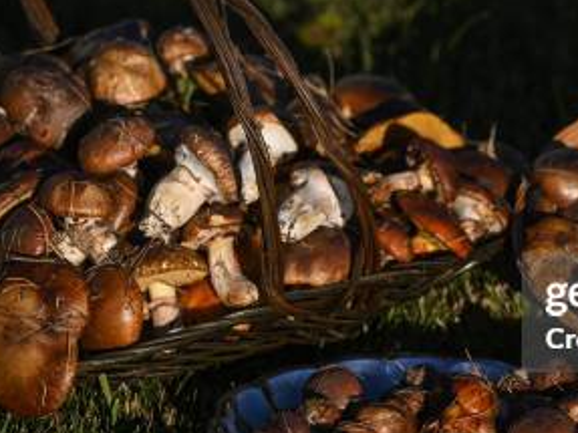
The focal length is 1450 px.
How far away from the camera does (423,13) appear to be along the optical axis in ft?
19.1

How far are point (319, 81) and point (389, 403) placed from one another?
52.4 inches

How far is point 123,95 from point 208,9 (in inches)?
36.4

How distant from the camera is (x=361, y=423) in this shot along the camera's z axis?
10.7 feet

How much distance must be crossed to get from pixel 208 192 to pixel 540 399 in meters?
1.02

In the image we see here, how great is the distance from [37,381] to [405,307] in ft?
4.04

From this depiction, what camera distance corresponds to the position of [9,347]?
342cm

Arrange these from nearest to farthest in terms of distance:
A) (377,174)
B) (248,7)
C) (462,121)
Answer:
1. (248,7)
2. (377,174)
3. (462,121)

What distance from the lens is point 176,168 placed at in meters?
3.81

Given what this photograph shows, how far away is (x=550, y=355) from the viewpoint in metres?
3.82

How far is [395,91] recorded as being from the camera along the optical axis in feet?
14.5

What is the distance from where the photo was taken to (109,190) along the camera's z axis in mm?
3742

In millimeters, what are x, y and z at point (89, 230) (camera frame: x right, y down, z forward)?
(-497, 35, 3680)

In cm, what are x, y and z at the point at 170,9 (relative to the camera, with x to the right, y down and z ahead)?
(-48, -85, 597)

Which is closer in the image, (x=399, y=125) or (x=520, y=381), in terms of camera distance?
(x=520, y=381)

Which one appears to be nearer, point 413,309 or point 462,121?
point 413,309

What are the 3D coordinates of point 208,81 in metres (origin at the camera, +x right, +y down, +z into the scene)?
(-0.23, -0.39, 4.23)

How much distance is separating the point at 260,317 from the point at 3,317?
1.99 feet

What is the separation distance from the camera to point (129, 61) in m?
4.16

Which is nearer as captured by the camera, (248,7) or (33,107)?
(248,7)

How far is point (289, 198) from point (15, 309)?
795 millimetres

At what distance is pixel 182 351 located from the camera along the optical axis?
365cm

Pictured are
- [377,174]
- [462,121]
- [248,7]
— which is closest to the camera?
[248,7]
